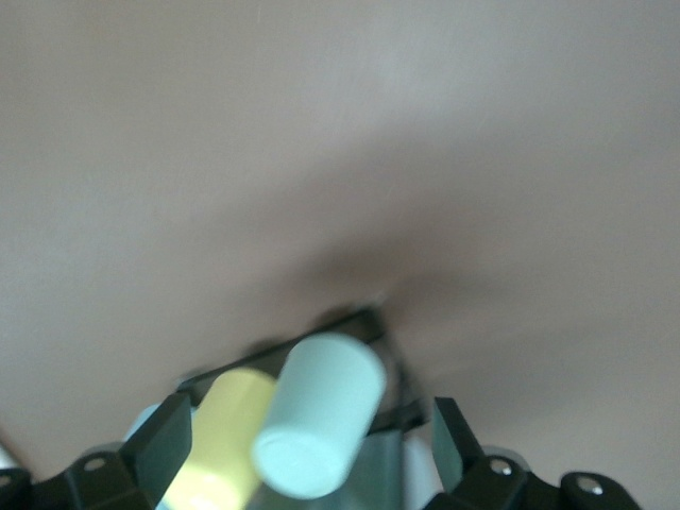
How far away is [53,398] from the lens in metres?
0.45

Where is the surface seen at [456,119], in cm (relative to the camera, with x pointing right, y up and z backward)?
(8.9, 10.8, -32.3)

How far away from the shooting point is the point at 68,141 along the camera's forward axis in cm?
36.3

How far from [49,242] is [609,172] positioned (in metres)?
0.50

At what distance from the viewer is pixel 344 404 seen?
262 mm

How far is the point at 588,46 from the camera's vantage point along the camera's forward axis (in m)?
0.30

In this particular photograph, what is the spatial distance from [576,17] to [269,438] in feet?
1.17

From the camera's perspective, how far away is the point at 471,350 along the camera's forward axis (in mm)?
381

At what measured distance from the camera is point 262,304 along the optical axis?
0.39 meters

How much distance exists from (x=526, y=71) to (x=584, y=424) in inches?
12.87

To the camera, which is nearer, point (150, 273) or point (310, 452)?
point (310, 452)

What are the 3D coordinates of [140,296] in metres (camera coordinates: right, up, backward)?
(-0.198, -0.040, -0.402)

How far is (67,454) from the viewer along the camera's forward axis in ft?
1.56

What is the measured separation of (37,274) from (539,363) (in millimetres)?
495

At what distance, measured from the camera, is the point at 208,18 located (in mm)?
320

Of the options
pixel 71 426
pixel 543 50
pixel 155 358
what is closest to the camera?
pixel 543 50

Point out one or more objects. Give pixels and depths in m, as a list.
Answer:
- yellow cup (217,435): 0.271 m
- light blue cup (322,414): 0.251 m

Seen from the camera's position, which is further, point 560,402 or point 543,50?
point 560,402
